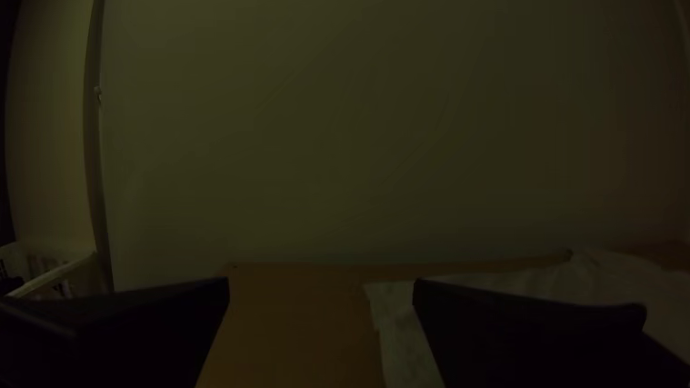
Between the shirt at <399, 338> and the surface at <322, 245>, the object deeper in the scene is the surface at <322, 245>.
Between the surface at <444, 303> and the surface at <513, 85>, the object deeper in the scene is the surface at <513, 85>.
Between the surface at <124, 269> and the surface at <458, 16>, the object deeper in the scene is the surface at <124, 269>.
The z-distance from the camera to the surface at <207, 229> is 59.4 cm.
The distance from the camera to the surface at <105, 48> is 53.7 cm.
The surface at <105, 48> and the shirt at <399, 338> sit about 84.9 cm from each other.
